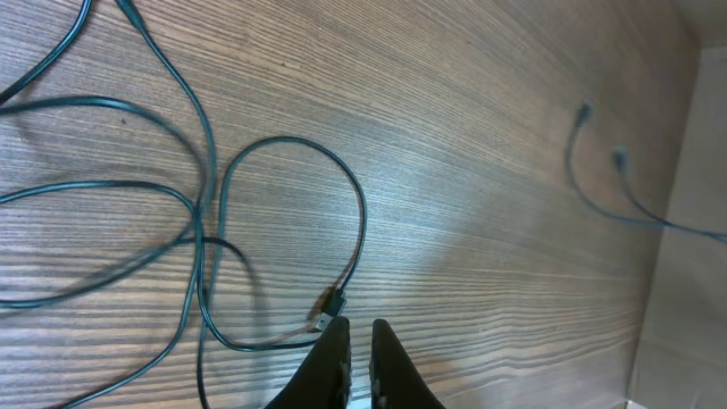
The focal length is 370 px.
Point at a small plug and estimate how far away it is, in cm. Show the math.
Position in the image: (334, 305)
Endpoints: (320, 329), (342, 290)
Apparent size = √((342 - 320)² + (329 - 290)²) = 45 px
Actual size ≈ 3.6 cm
Depth = focal length · actual size / apparent size = 370 · 3.6 / 45 = 29.6 cm
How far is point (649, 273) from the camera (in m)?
0.797
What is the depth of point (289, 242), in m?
0.267
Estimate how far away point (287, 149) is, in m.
0.258
